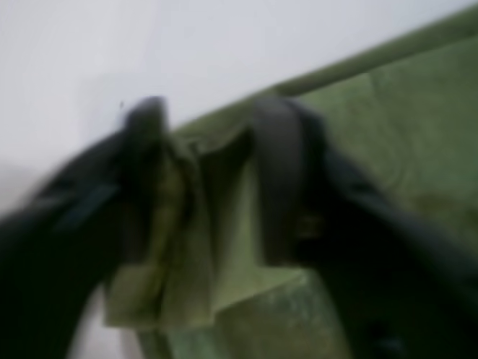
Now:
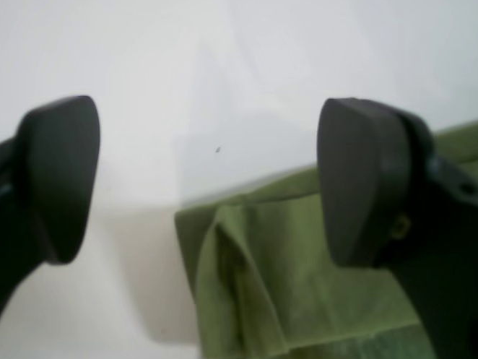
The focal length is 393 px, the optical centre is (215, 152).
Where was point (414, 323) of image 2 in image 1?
hidden
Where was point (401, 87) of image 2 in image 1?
[310, 10]
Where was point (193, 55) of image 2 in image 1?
[88, 5]
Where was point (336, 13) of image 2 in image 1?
out of view
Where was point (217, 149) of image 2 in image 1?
[121, 102]
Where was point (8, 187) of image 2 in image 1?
on the gripper
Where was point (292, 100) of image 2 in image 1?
[196, 38]
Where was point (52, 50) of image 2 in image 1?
out of view
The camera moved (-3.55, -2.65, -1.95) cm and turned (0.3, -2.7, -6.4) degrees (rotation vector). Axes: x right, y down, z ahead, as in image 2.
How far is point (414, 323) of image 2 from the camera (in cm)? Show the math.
Same point in image 1: hidden, so can't triangulate
Depth ≈ 17.8 cm
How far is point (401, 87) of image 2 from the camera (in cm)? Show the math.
Same point in image 1: (310, 10)
Lens distortion: small
With the camera's turn undone = (310, 10) rotated by (-0.3, 2.7, 6.4) degrees = (345, 23)
Parallax in y = 23 - 87 = -64 px
Pixels from centre = 23 - 152 = -129 px
Depth = (focal length × move down - pixels from centre × move ahead) / parallax = (393 × (-2.65) - (-129) × (-1.95)) / (-64) = (-1041.45 - 251.55) / (-64) = -1293 / (-64) = 20.2 cm
